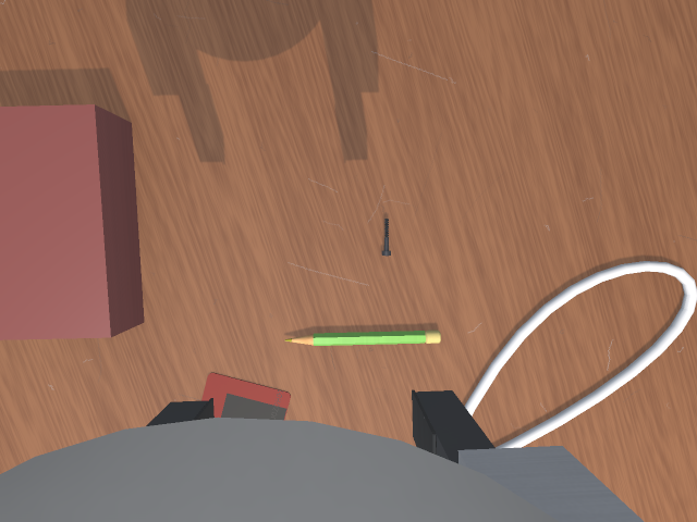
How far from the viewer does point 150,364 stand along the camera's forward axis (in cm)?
25.4

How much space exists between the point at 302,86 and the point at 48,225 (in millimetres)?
159

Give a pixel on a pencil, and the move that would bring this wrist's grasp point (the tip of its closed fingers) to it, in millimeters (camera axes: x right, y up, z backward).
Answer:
(369, 338), offset (24, 1, -119)

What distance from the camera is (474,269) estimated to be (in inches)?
9.80

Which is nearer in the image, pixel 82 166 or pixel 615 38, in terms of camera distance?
pixel 82 166

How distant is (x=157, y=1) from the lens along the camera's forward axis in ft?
0.776

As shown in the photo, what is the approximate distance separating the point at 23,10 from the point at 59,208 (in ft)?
0.425

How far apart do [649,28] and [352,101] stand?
0.181 meters

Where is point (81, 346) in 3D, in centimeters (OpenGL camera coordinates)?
(-16.8, -5.4, -25.3)

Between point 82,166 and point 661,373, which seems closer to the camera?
point 82,166

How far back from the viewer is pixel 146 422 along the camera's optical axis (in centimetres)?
25.7

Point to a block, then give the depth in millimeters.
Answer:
[68, 224], 212 millimeters

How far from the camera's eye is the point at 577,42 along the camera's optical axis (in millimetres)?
238

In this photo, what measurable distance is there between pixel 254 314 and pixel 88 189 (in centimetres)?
11.2

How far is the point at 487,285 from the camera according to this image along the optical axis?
25.0 cm

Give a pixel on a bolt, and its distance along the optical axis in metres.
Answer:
(387, 239), 0.243 metres

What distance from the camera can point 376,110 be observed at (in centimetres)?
24.1

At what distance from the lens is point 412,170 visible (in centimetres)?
24.4

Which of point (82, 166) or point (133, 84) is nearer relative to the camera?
point (82, 166)

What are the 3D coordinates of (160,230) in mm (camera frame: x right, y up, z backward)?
(-115, 19, -247)
